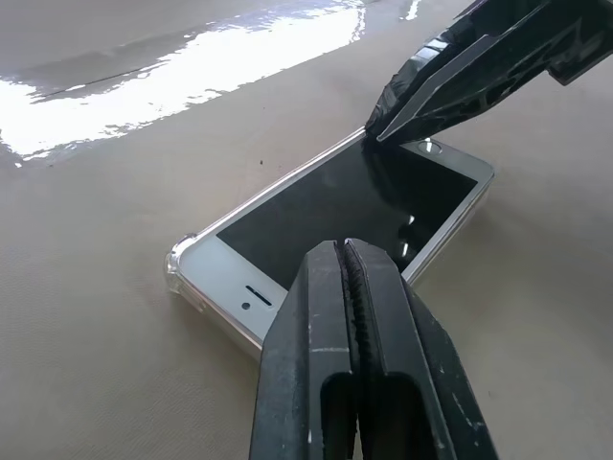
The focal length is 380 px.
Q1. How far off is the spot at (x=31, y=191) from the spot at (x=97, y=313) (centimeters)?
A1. Between the spot at (x=97, y=313) and the spot at (x=31, y=191), the distance is 6 centimetres.

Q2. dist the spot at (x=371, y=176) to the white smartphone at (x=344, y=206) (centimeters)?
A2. The white smartphone at (x=344, y=206) lies at a distance from the spot at (x=371, y=176) of about 2 centimetres.

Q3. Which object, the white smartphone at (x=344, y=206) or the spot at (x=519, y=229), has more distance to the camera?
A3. Of the white smartphone at (x=344, y=206) and the spot at (x=519, y=229), the camera is farther from the spot at (x=519, y=229).

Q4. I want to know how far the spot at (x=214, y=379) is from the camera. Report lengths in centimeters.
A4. The camera sees the spot at (x=214, y=379) at a depth of 10 centimetres.

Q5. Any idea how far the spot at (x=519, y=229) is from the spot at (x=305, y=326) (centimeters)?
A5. Taking depth into account, the spot at (x=519, y=229) and the spot at (x=305, y=326) are 13 centimetres apart.

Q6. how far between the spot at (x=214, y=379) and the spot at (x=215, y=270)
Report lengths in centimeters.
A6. Between the spot at (x=214, y=379) and the spot at (x=215, y=270), the distance is 3 centimetres.

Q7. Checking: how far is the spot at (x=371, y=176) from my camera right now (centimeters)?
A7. The photo places the spot at (x=371, y=176) at a depth of 15 centimetres.

